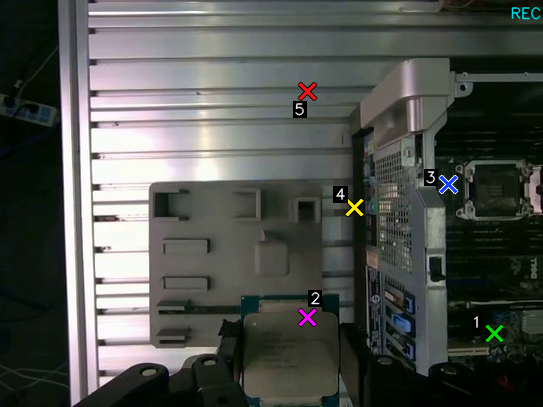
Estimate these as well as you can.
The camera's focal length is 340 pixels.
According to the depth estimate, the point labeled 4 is 416 mm from the camera.
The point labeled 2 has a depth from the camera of 146 mm.
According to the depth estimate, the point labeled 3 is 416 mm from the camera.
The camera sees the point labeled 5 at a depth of 430 mm.
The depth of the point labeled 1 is 418 mm.
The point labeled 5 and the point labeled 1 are 387 mm apart.
